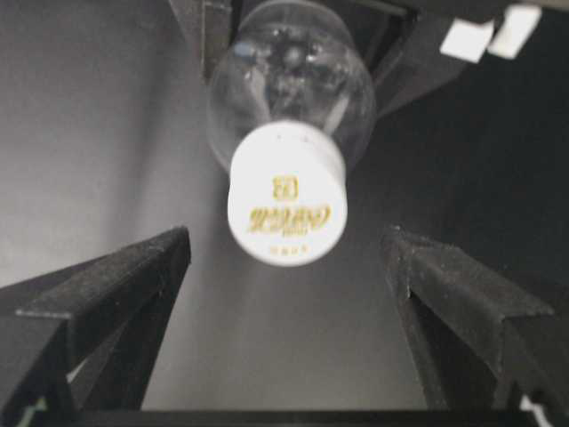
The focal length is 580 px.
> Estimate the camera's range to the surface at [383, 381].
42.2cm
> Please give distance of the surface at [471, 371] from the surface at [356, 19].
23.2cm
> How much is the distance from the surface at [498, 154] to the surface at [124, 127]?
22.1cm
> What's the straight distance from the surface at [164, 197] over to the surface at [119, 288]?
25.7cm
> Camera-to-surface at [356, 19] range?
30.6cm
> What is the depth value of the surface at [164, 197]?
35.9cm
